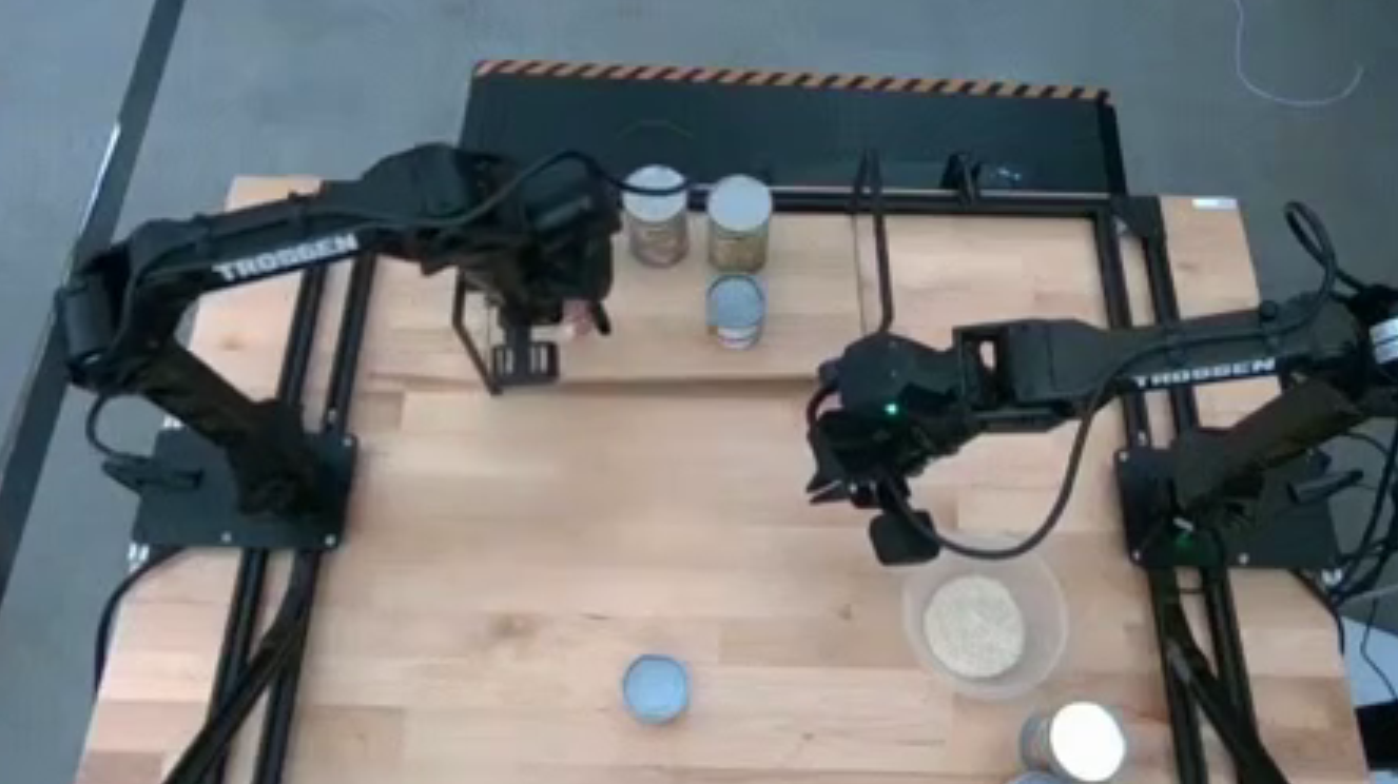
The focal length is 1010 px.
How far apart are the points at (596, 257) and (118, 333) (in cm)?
34.6
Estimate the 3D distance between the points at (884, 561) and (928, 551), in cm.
3.9
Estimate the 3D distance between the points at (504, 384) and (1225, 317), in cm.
54.8
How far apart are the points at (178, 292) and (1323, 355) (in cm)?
74.7
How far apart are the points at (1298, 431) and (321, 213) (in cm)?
74.6
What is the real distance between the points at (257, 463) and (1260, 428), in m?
0.863
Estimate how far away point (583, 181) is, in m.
0.734
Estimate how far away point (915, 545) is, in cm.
80.5
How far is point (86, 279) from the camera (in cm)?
68.8
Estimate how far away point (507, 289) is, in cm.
79.9
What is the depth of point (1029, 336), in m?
0.727
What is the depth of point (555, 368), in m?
0.839
